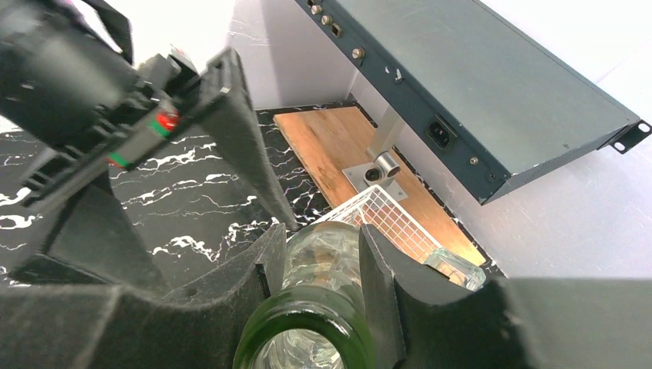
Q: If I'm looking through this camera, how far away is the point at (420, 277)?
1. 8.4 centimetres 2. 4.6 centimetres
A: 1
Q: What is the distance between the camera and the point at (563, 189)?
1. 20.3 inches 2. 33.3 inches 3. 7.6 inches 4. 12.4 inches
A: 1
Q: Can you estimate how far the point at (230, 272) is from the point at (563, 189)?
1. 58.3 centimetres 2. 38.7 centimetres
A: 1
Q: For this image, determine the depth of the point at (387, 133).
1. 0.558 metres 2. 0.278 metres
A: 1
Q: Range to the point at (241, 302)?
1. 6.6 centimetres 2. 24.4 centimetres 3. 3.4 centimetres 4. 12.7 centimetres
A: 1
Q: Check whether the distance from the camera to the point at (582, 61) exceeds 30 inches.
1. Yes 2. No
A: 2
